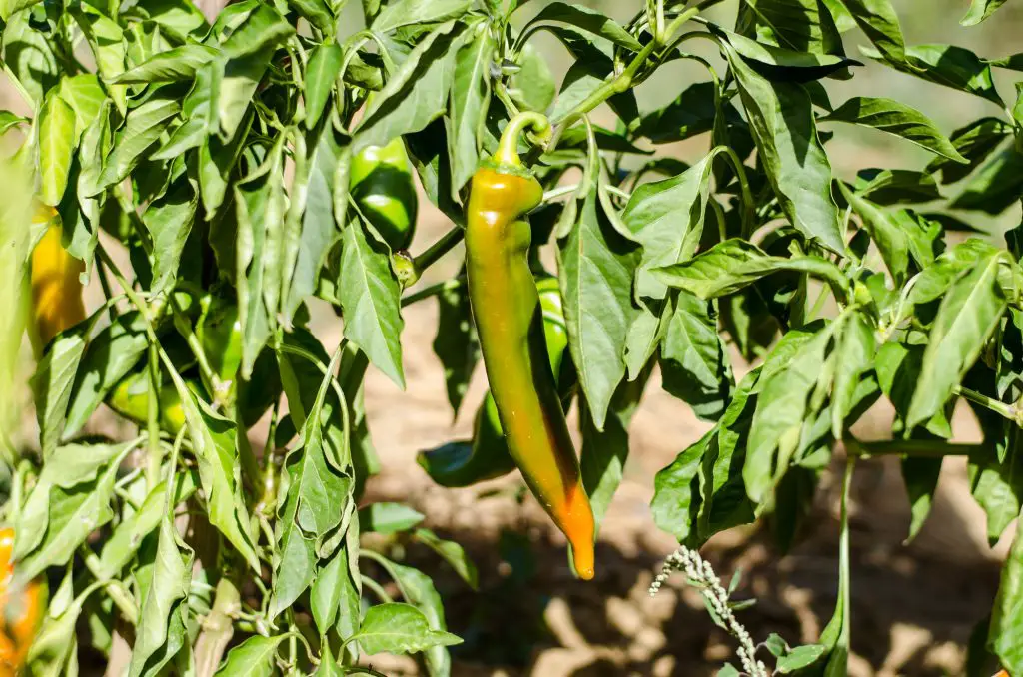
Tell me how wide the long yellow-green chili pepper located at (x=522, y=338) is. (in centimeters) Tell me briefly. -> 2.5 centimetres wide.
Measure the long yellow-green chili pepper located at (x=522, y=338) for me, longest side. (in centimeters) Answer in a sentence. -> It measures roughly 18.2 centimetres.
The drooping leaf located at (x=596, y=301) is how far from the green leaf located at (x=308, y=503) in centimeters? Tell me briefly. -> roughly 14.4 centimetres
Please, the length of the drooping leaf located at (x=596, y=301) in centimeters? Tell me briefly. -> Somewhere around 9.2 centimetres.
